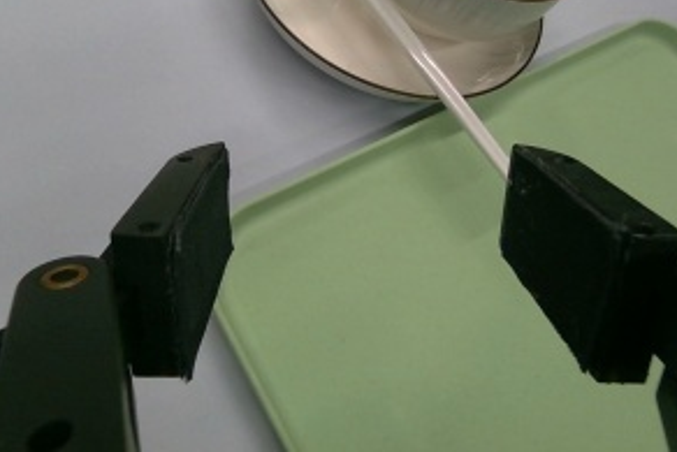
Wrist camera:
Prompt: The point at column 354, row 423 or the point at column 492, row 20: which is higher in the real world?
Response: the point at column 492, row 20

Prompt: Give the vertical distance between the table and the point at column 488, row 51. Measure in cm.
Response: 1.9 centimetres

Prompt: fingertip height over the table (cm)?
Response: 12.3 centimetres

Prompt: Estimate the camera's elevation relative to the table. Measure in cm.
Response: 21.9 centimetres

